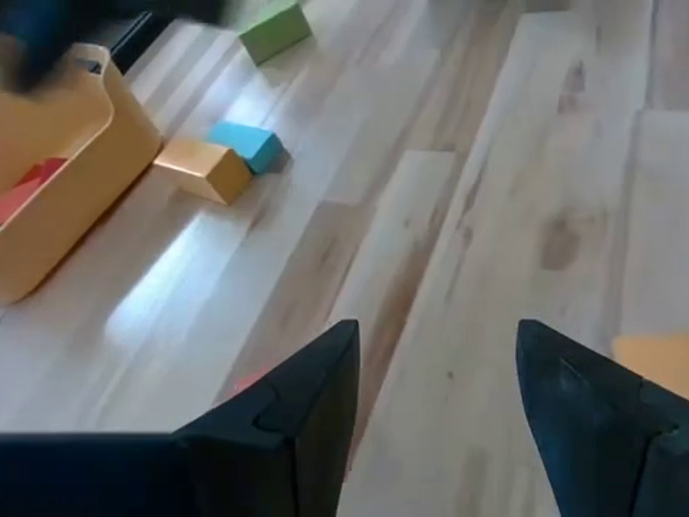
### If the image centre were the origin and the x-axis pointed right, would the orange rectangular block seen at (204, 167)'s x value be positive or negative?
negative

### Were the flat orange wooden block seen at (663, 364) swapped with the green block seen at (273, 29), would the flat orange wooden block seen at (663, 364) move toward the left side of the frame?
yes

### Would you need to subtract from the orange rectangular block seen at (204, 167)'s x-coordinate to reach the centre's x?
no

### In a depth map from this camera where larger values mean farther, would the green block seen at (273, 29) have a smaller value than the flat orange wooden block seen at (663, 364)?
no

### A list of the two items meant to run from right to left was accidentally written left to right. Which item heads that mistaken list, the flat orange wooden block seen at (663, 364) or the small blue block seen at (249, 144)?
the small blue block

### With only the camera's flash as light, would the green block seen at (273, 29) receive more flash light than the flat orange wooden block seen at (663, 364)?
no

